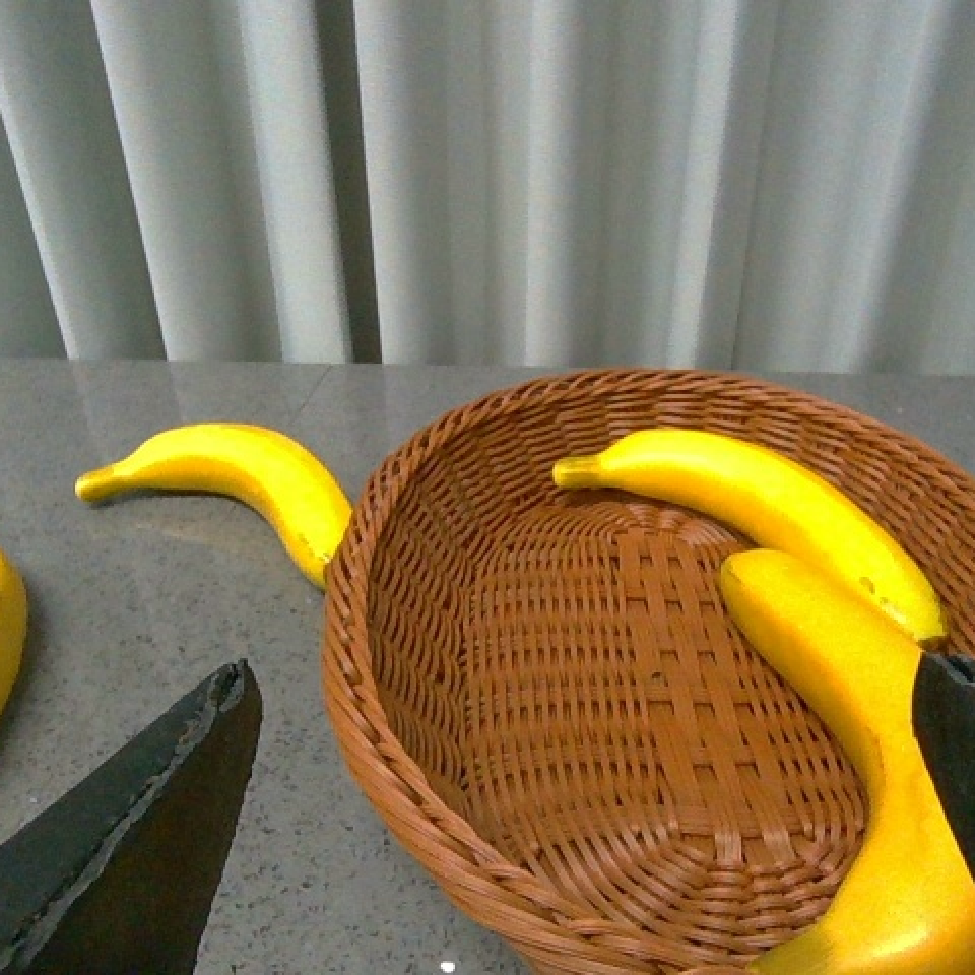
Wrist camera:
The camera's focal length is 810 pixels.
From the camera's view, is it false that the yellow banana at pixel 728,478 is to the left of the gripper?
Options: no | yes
yes
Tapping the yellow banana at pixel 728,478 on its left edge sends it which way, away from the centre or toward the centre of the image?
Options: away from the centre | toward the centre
away from the centre
